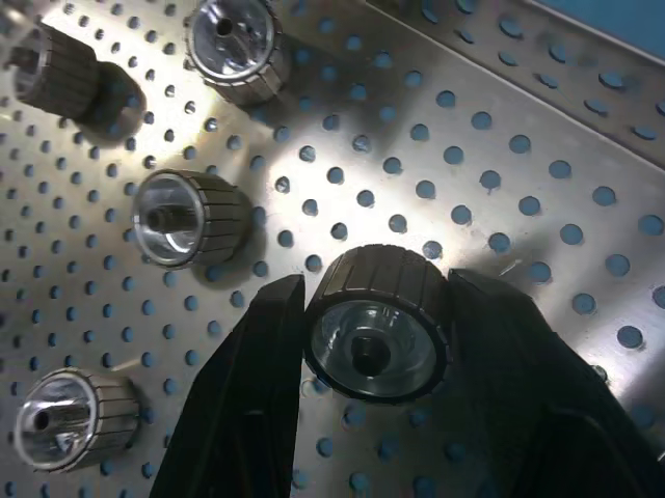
**Question:** Can you tell how far the spot at pixel (x=131, y=191) is from the camera in centimeters? Roughly is fine.
**Answer:** Around 17 centimetres

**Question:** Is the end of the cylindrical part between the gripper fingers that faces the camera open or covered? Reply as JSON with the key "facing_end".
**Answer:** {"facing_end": "open"}

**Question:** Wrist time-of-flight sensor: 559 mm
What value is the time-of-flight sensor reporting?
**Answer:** It reads 559 mm.

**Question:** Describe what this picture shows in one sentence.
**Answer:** Two dark gripper fingers are around a ribbed cylindrical metal part, with four similar parts lying nearby on a shiny metal surface full of holes.

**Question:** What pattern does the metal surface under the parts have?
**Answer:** It is covered in rows of small round holes.

